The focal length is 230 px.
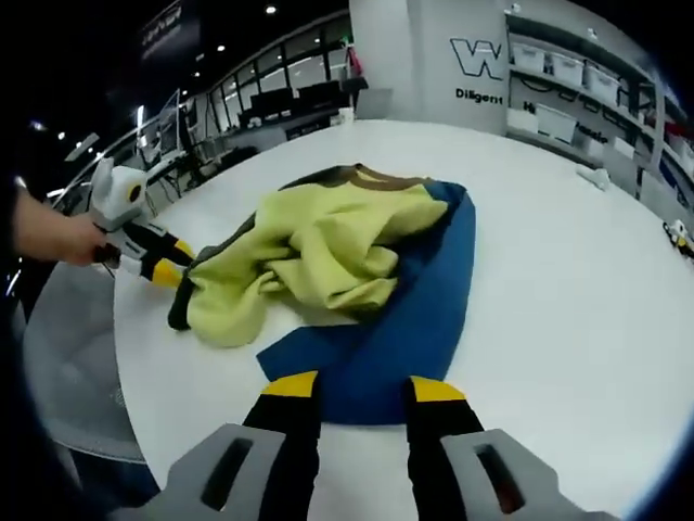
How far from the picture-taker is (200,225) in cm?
34.6

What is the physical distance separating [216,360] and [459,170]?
46.6 cm

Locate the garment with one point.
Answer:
(315, 255)

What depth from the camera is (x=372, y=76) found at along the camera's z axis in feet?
6.122

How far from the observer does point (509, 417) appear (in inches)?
4.06

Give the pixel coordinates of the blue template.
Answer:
[401,337]

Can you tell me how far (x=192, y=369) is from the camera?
0.149 m

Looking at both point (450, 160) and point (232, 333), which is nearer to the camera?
point (232, 333)

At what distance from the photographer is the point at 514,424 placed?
0.098m

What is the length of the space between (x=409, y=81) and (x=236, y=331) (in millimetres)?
2637

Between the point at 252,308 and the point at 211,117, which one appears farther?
the point at 211,117

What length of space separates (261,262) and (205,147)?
541.1cm

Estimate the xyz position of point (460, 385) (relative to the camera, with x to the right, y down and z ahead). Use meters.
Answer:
(0.066, 0.075, 0.127)

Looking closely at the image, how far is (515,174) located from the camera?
0.372 meters

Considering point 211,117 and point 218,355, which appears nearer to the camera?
point 218,355

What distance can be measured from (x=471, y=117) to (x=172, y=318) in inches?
108.23

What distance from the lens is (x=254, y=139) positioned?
6.858ft

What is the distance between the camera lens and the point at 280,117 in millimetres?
2127

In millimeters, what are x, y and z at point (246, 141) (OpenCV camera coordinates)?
(-1336, -1543, 2168)
